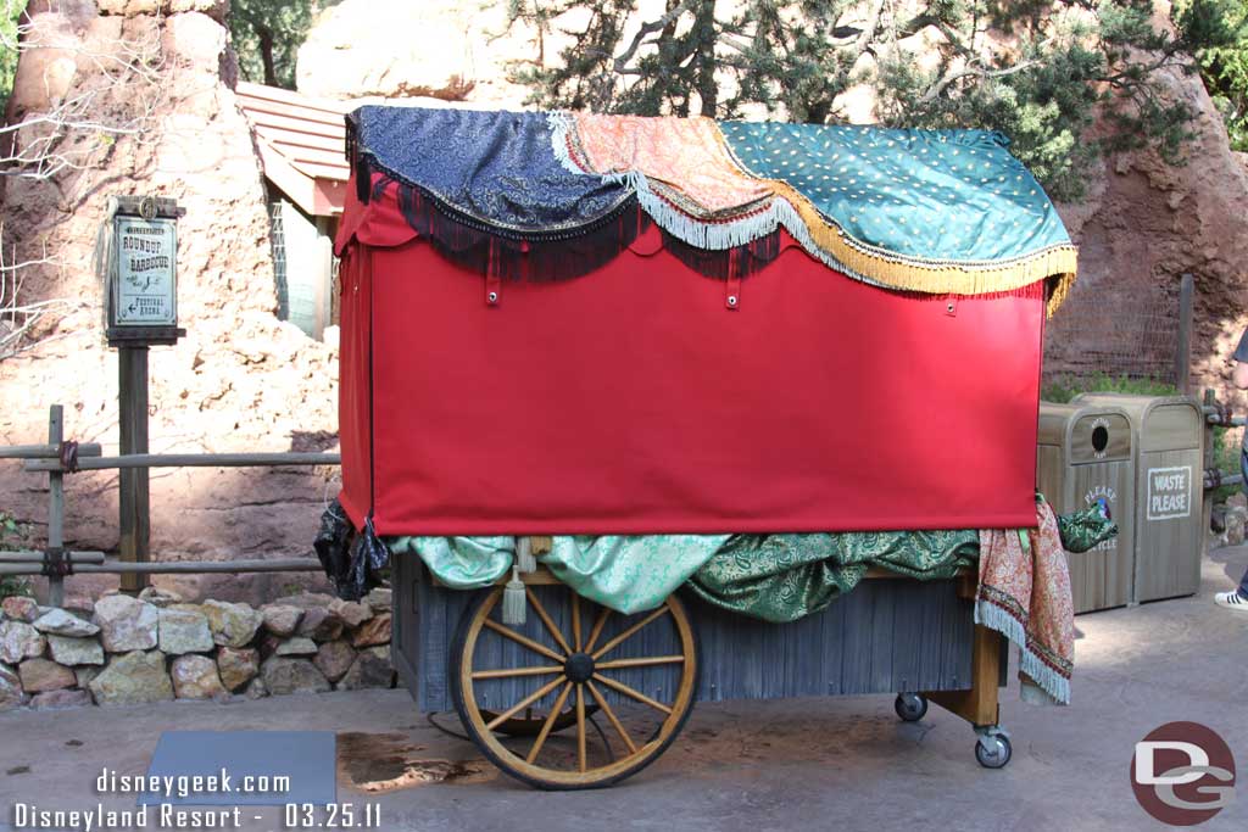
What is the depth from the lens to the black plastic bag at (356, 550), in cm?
505.9
